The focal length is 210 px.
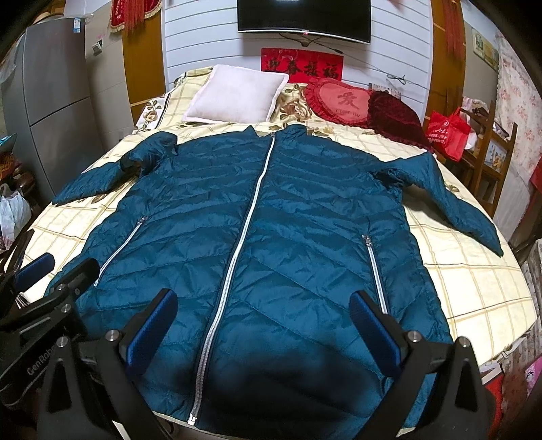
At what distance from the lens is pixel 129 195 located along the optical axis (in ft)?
1.142

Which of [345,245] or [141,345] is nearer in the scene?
[141,345]

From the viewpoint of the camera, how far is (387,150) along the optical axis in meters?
0.619

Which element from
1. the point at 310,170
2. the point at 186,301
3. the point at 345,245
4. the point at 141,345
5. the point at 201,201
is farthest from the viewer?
the point at 310,170

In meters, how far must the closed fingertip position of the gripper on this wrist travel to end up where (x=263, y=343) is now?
0.075

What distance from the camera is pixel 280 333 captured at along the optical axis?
176 mm

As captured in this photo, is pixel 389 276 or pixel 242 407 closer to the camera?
pixel 242 407

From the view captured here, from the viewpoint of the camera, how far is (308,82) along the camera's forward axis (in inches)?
38.72

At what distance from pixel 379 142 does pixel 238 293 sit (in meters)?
0.811

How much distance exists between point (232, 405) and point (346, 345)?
116 millimetres

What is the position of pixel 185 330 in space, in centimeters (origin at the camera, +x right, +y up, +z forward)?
(-7.3, -9.5, 17.3)

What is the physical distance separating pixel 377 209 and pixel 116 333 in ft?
1.198

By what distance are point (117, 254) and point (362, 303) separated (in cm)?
30.4

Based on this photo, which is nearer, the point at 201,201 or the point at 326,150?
the point at 201,201

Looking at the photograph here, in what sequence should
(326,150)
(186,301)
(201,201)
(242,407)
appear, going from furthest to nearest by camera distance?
(326,150) → (201,201) → (186,301) → (242,407)

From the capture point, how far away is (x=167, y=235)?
271 mm

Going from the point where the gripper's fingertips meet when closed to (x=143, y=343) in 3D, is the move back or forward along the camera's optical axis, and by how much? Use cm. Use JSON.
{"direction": "back", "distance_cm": 6.2}

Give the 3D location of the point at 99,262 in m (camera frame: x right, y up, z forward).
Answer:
(-0.236, -0.045, 0.232)

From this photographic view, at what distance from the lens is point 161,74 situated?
953 mm

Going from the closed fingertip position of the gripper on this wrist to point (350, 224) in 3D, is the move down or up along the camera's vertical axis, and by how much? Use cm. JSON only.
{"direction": "up", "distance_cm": 4.6}

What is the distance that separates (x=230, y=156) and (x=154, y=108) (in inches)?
31.21

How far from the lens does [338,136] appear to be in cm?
66.9

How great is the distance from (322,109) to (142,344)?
4.045 ft

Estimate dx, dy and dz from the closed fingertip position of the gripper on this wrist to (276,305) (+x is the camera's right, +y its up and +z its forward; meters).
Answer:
(0.013, -0.038, 0.068)

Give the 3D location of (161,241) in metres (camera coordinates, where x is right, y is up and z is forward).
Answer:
(-0.137, -0.014, 0.261)

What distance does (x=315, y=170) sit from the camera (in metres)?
0.417

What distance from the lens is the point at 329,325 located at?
0.585 ft
